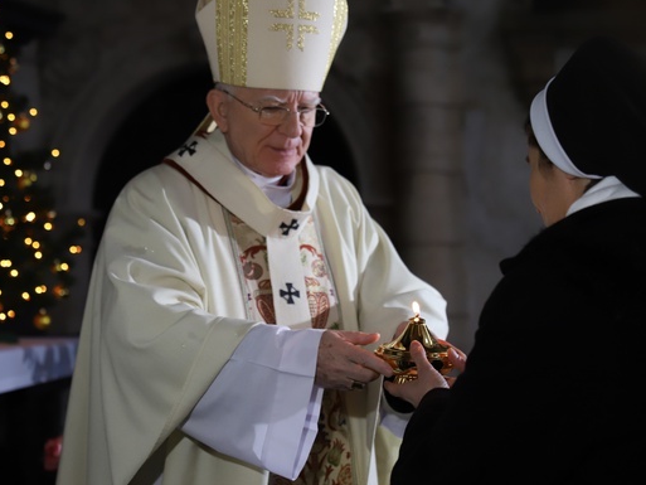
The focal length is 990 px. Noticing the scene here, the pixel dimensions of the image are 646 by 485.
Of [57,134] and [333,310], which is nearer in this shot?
[333,310]

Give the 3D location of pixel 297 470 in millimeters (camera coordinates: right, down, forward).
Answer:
(-68, 615, 2671)

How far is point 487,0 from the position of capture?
6.00 meters

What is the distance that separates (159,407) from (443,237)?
3.63 meters

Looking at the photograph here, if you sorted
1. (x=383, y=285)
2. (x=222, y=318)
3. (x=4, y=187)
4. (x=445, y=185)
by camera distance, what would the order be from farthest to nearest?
(x=445, y=185), (x=4, y=187), (x=383, y=285), (x=222, y=318)

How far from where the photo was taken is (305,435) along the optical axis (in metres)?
2.69

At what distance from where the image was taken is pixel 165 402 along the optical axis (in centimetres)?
270

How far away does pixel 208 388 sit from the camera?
2.69 meters

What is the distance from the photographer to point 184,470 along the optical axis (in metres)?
2.86

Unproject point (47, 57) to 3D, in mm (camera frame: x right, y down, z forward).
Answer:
(-1843, -1237, 6638)

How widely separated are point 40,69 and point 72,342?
2.50 metres

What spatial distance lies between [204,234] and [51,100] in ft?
13.1

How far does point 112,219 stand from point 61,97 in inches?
155

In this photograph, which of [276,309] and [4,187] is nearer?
[276,309]

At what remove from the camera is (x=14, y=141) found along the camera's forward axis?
6423mm

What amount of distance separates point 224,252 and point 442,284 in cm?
317

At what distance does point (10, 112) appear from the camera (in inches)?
188

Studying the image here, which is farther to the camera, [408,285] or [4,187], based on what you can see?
[4,187]

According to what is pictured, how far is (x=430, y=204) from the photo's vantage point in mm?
6111

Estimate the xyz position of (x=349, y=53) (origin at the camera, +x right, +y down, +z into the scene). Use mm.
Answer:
(167, -1193, 6256)

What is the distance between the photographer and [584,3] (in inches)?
220

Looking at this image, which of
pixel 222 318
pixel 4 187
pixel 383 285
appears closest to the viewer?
pixel 222 318

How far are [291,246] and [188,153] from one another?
0.44 metres
